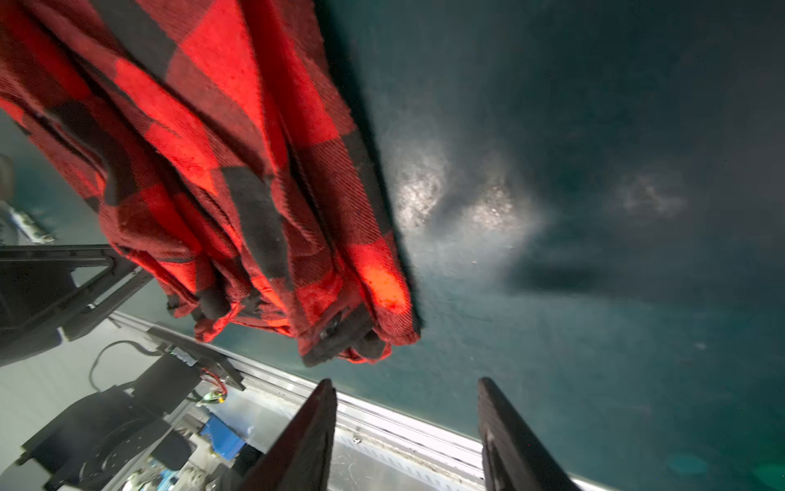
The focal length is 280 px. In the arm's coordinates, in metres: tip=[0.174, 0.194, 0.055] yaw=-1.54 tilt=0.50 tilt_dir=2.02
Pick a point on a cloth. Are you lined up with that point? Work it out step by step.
Cloth: at (178, 103)
Where the gripper would land: (438, 296)
Error right in the picture ≈ -0.101 m
Error up in the picture ≈ 0.071 m
Picture right, in the arm's axes = (cos(yaw), sin(yaw)) = (cos(-1.54), sin(-1.54)) = (0.031, -1.000)
Picture up, in the arm's axes = (-sin(yaw), cos(yaw)) = (1.000, 0.031)
Move = error right × picture right + error up × picture up = -0.101 × (0.031, -1.000) + 0.071 × (1.000, 0.031) = (0.068, 0.103) m
Goal = tip + move = (0.174, 0.194) + (0.068, 0.103) = (0.242, 0.297) m
Length of the move = √(0.068² + 0.103²) = 0.123 m
Lined up (within 0.02 m)? 0.123 ≥ 0.02, so no
